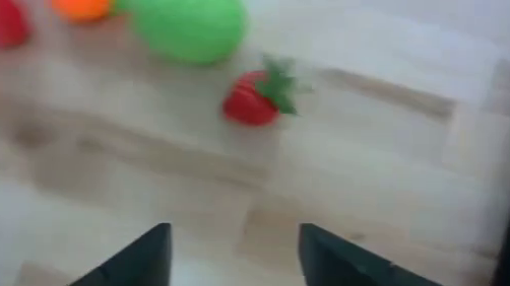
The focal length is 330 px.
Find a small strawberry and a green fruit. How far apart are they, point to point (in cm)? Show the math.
Small strawberry: at (258, 100), depth ~ 19.5 cm
Green fruit: at (190, 29), depth ~ 18.0 cm
Gap across the image ~ 5.3 cm
Depth gap = 19.5 - 18.0 = 1.5 cm
Distance = sqrt(gap across the image**2 + depth gap**2) = sqrt(5.3**2 + 1.5**2) = 5.5 cm
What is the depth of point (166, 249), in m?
0.090
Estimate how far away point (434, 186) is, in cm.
20.3
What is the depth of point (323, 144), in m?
0.208
